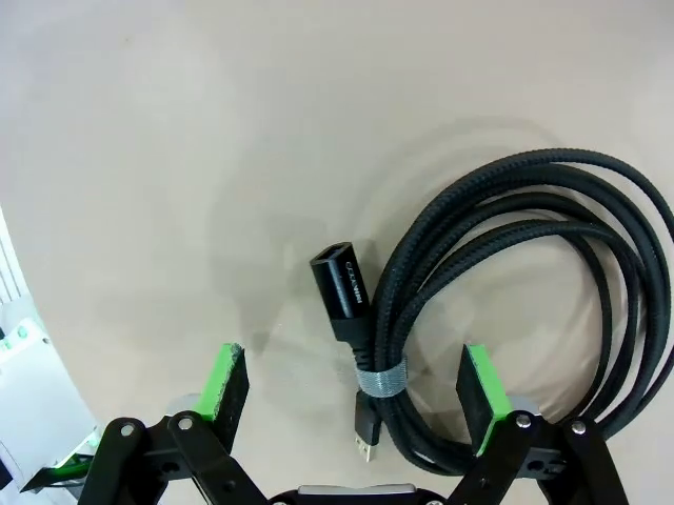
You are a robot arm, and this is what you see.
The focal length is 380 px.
Looking at the spot at column 143, row 358 and the spot at column 549, row 106, the one further back is the spot at column 143, row 358.
Of the spot at column 92, row 227 and the spot at column 581, row 39, the more distant from the viewpoint is the spot at column 92, row 227.
The depth of the spot at column 481, row 96 is 117 millimeters.
In this image, the depth of the spot at column 443, row 113 is roughly 121 millimeters.
The spot at column 83, row 453 has a depth from the camera of 370 millimeters.
Taking depth into account, the spot at column 443, row 113 and the spot at column 581, row 39 are 66 millimeters apart.
